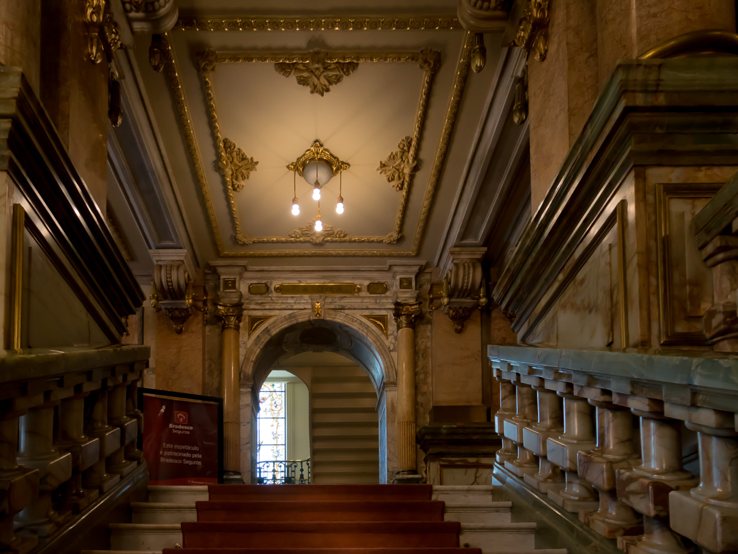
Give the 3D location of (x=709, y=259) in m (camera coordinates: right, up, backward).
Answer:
(1.26, 0.06, -3.06)

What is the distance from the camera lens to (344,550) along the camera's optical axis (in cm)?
285

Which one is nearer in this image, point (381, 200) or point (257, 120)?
point (257, 120)

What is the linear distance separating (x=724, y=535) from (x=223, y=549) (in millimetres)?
1728

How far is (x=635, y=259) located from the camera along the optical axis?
11.1 ft

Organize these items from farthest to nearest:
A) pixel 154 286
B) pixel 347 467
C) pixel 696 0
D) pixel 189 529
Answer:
pixel 347 467
pixel 154 286
pixel 696 0
pixel 189 529

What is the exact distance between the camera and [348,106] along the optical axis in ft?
26.7

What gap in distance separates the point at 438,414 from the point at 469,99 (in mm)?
4217

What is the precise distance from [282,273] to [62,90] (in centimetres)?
741

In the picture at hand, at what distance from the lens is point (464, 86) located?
7.56 metres

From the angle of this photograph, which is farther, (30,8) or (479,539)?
(30,8)

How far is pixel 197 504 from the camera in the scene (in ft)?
11.6

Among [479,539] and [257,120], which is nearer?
[479,539]

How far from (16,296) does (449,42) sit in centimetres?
481

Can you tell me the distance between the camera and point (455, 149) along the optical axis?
8.61 m

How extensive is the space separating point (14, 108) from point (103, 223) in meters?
1.64

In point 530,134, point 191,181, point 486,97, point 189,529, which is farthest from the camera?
point 191,181

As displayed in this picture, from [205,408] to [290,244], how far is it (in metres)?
4.29

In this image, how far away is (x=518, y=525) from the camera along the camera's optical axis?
10.9ft

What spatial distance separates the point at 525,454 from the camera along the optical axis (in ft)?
12.3

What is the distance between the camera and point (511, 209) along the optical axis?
984 centimetres

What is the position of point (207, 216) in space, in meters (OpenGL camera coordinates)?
(-2.08, 0.78, -10.27)

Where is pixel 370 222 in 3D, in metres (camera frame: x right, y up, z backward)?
(0.01, 0.73, -10.81)
